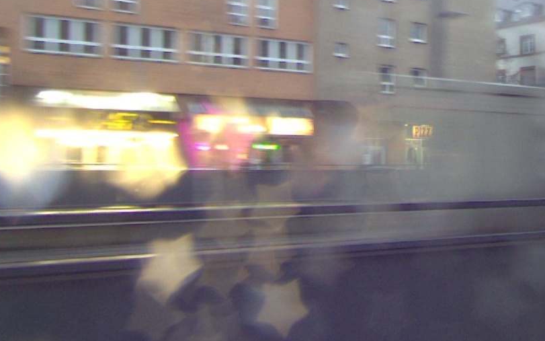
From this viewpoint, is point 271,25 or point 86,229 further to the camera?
point 271,25

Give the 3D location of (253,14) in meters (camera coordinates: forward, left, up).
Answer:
(36.41, 0.98, 8.30)

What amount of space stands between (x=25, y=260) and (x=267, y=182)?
712 cm

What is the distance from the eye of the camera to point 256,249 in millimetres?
10427

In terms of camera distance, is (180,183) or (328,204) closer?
(328,204)

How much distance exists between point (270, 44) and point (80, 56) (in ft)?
33.7

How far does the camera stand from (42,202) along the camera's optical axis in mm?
13644

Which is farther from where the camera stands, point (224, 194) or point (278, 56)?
point (278, 56)

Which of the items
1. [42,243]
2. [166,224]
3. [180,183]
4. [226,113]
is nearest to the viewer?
[42,243]

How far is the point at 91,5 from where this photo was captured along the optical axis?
3280 cm

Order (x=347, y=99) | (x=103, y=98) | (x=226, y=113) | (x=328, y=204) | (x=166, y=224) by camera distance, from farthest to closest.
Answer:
(x=347, y=99)
(x=226, y=113)
(x=103, y=98)
(x=328, y=204)
(x=166, y=224)

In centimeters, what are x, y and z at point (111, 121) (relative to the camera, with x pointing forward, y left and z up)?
(3279, 776, 231)

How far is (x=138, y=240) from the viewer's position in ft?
36.0

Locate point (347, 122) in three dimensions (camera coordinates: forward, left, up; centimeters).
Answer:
(3986, -456, 279)

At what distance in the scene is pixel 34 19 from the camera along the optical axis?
34.6 m

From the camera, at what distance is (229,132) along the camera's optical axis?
3702cm

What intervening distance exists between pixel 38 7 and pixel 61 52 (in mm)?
2245

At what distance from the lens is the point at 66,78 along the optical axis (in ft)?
106

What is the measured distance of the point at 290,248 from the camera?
1031cm

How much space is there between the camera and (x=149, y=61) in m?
34.1

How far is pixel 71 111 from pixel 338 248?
18789 millimetres

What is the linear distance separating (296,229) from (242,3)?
85.9 feet

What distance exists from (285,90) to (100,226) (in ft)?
89.7
